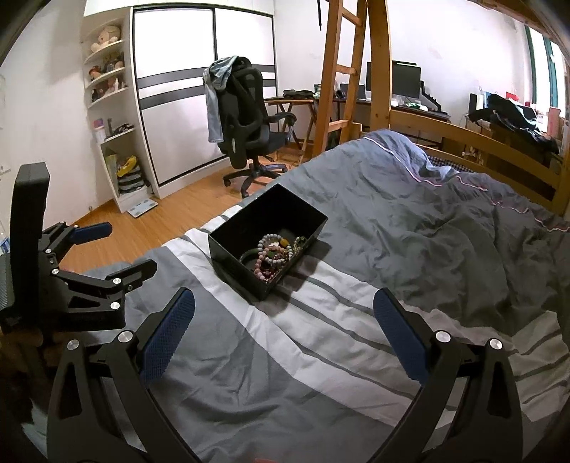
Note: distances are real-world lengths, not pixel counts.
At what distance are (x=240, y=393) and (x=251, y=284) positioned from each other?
15.9 cm

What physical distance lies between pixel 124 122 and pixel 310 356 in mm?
2360

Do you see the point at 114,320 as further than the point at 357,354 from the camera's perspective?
No

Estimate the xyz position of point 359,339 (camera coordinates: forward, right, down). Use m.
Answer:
(0.261, 0.101, 0.149)

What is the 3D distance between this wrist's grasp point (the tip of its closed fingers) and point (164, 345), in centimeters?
7.7

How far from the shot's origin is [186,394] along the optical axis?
0.169m

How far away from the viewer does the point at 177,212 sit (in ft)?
5.246

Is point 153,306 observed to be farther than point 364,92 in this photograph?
No

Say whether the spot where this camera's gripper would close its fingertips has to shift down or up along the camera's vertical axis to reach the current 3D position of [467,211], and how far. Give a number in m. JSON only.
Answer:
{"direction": "up", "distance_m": 0.083}

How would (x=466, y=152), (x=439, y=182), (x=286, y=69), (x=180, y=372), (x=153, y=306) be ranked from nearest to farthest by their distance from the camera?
1. (x=180, y=372)
2. (x=153, y=306)
3. (x=439, y=182)
4. (x=466, y=152)
5. (x=286, y=69)

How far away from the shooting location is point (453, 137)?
707 mm

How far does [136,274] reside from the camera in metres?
0.150

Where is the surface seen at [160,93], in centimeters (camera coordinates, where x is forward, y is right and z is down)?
(145.0, -111.7, -122.5)

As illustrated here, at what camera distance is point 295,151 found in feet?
7.749

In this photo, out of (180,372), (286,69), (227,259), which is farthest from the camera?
(286,69)

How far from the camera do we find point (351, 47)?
64.15 inches

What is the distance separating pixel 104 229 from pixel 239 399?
248mm

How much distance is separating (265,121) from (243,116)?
0.164 meters

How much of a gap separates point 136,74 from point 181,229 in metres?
1.438

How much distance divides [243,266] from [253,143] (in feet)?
4.476

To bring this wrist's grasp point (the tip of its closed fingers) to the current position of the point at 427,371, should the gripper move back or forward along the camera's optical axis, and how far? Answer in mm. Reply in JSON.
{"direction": "back", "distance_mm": 75}

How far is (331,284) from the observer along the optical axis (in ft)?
1.109

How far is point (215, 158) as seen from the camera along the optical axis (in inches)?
88.67

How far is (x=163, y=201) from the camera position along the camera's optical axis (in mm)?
1775

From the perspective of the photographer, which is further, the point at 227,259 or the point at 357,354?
the point at 227,259

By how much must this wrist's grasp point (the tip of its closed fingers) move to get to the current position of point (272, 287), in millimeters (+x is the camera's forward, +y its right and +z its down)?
(209, -21, 54)

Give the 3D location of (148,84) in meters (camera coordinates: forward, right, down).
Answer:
(1.317, -1.194, -1.265)
